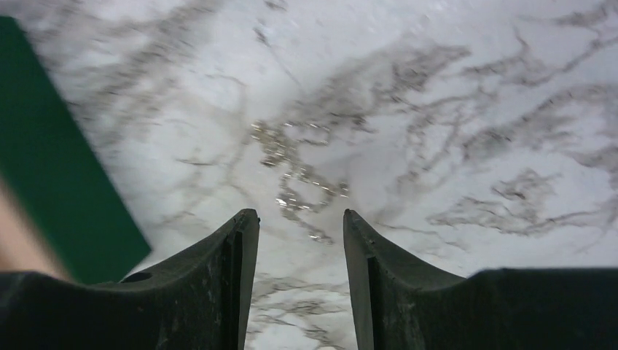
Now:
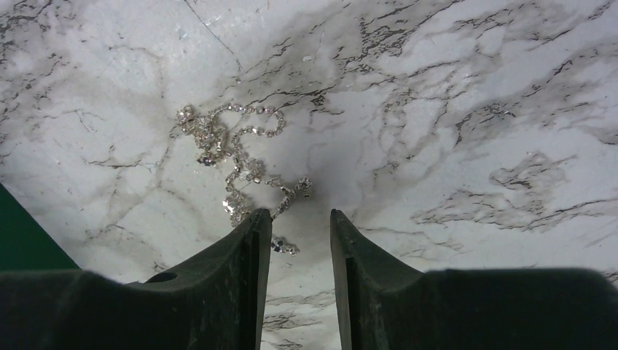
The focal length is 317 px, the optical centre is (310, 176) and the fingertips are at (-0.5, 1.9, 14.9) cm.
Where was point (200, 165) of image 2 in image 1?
[262, 166]
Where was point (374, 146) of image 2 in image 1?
[399, 159]
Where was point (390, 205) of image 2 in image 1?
[410, 207]
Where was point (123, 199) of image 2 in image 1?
[198, 191]
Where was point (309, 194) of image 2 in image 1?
[346, 194]
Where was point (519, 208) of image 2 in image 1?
[516, 215]
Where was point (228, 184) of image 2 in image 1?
[282, 182]
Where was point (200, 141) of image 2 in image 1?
[265, 148]
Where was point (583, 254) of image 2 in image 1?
[572, 260]
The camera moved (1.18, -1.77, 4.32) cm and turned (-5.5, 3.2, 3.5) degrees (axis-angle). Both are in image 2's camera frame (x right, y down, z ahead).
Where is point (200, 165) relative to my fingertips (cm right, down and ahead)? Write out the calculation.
In image 1: (262, 166)
Lens distortion: small
With the camera's turn undone = (262, 166) rotated by (5.5, -3.2, -3.5) degrees = (242, 139)
Parallax in x = 242 - 200 = 42 px
Pixels from centre = 242 - 310 = -68 px
Depth = (focal length * move right - pixels from centre * move ahead) / parallax = (317 * 1.18 - (-68) * 4.32) / 42 = (374.06 - (-293.76)) / 42 = 667.82 / 42 = 15.9 cm
Right of the camera = (x - centre x) * depth / focal length = (200 - 310) * 15.9 / 317 = -5.5 cm
Down from the camera = (y - centre y) * depth / focal length = (165 - 176) * 15.9 / 317 = -0.6 cm
From the fingertips = (right, down, depth) - fingertips = (-5.5, -0.6, 15.9) - (-0.5, 1.9, 14.9) = (-5.0, -2.5, 1.0) cm
Between the fingers? no
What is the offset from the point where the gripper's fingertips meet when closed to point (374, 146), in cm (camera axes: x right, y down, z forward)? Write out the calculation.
In image 1: (399, 159)
Lens distortion: small
With the camera's turn undone = (399, 159) rotated by (5.5, -3.2, -3.5) degrees = (379, 124)
Parallax in y = 124 - 146 = -22 px
Pixels from centre = 124 - 176 = -52 px
Depth = (focal length * move down - pixels from centre * move ahead) / parallax = (317 * (-1.77) - (-52) * 4.32) / (-22) = (-561.09 - (-224.64)) / (-22) = -336.45 / (-22) = 15.3 cm
Right of the camera = (x - centre x) * depth / focal length = (374 - 310) * 15.3 / 317 = 3.1 cm
Down from the camera = (y - centre y) * depth / focal length = (146 - 176) * 15.3 / 317 = -1.4 cm
From the fingertips = (right, down, depth) - fingertips = (3.1, -1.4, 15.3) - (-0.5, 1.9, 14.9) = (3.6, -3.3, 0.4) cm
Between the fingers? no
